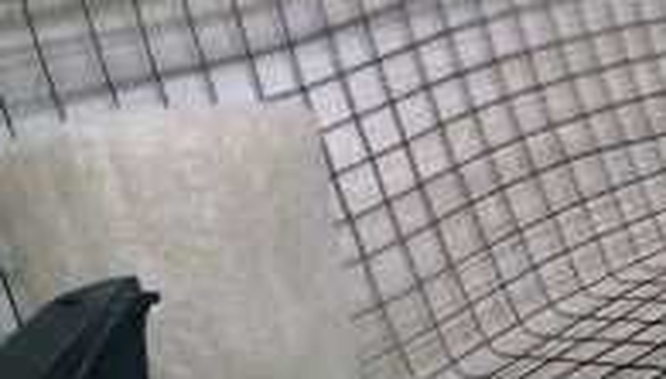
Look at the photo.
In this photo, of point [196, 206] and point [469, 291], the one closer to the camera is point [196, 206].
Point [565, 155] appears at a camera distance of 243 mm.
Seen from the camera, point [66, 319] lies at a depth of 83 mm.
